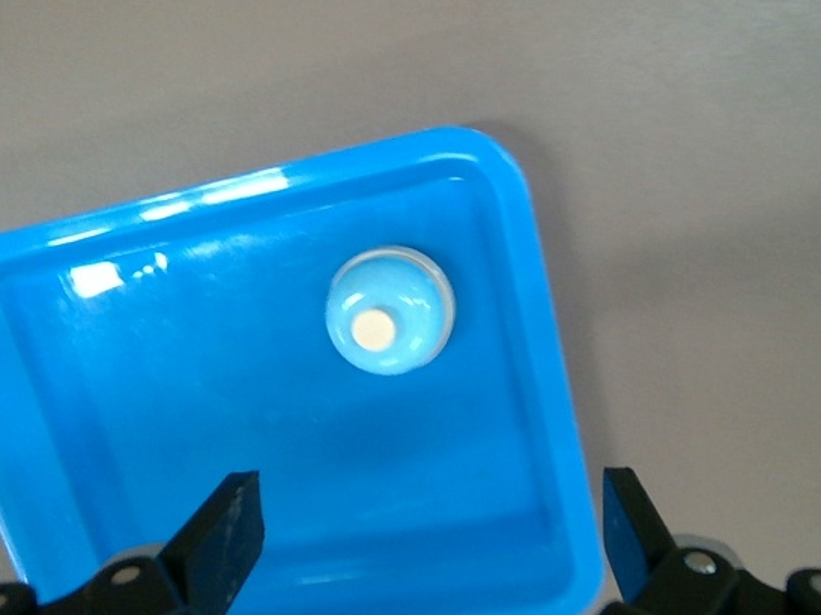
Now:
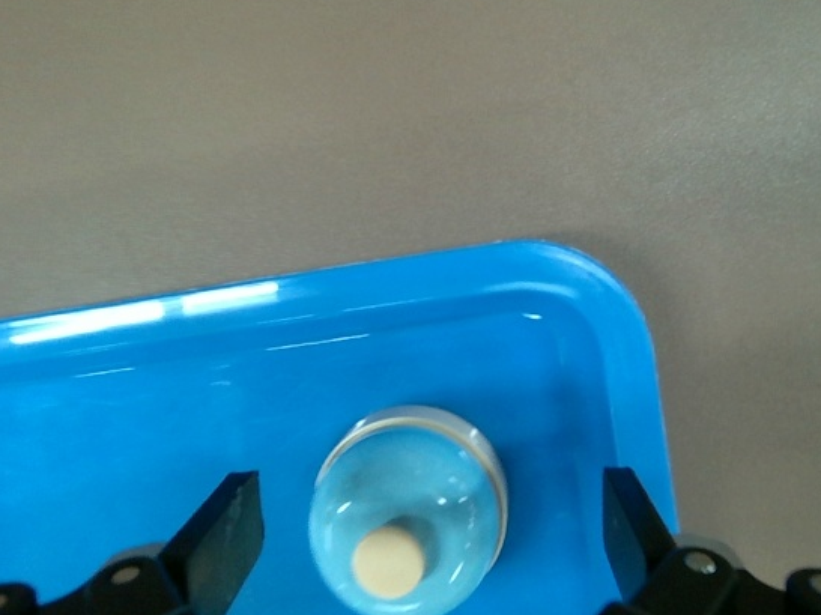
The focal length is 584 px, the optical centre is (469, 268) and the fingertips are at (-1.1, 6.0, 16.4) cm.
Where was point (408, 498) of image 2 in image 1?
[385, 296]
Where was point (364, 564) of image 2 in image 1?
[358, 330]
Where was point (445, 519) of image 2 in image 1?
[407, 309]
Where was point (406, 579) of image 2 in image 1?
[384, 339]
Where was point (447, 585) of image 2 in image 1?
[411, 350]
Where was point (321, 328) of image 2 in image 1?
[320, 199]
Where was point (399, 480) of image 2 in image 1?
[378, 285]
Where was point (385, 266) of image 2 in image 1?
[355, 150]
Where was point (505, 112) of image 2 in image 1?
[433, 39]
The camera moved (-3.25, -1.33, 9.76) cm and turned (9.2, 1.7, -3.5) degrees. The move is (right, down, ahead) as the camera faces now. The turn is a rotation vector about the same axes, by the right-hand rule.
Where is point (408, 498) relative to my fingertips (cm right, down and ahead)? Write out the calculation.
In image 1: (385, 296)
Lens distortion: small
Corrected for the turn = (385, 296) rotated by (-9.2, -1.7, 3.5) degrees = (361, 386)
Parallax in y = 386 - 498 = -112 px
Pixels from centre = 386 - 268 = 118 px
Depth = (focal length · move down - pixels from centre · move ahead) / parallax = (584 · (-1.33) - 118 · 9.76) / (-112) = (-776.72 - 1151.68) / (-112) = -1928.4 / (-112) = 17.2 cm
Right of the camera = (x - centre x) · depth / focal length = (408 - 469) · 17.2 / 584 = -1.8 cm
Down from the camera = (y - centre y) · depth / focal length = (498 - 268) · 17.2 / 584 = 6.8 cm
Offset = (right, down, depth) - fingertips = (-1.8, 6.8, 17.2) - (-1.1, 6.0, 16.4) = (-0.7, 0.8, 0.8) cm
Would the fingertips close on that exact spot? maybe
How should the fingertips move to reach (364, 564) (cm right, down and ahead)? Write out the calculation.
In image 1: (358, 330)
Lens distortion: small
Corrected for the turn = (358, 330) rotated by (-9.2, -1.7, 3.5) degrees = (330, 420)
Parallax in y = 420 - 564 = -144 px
Pixels from centre = 420 - 268 = 152 px
Depth = (focal length · move down - pixels from centre · move ahead) / parallax = (584 · (-1.33) - 152 · 9.76) / (-144) = (-776.72 - 1483.52) / (-144) = -2260.24 / (-144) = 15.7 cm
Right of the camera = (x - centre x) · depth / focal length = (364 - 469) · 15.7 / 584 = -2.8 cm
Down from the camera = (y - centre y) · depth / focal length = (564 - 268) · 15.7 / 584 = 8.0 cm
Offset = (right, down, depth) - fingertips = (-2.8, 8.0, 15.7) - (-1.1, 6.0, 16.4) = (-1.7, 2.0, -0.7) cm
Would the fingertips close on that exact spot? no
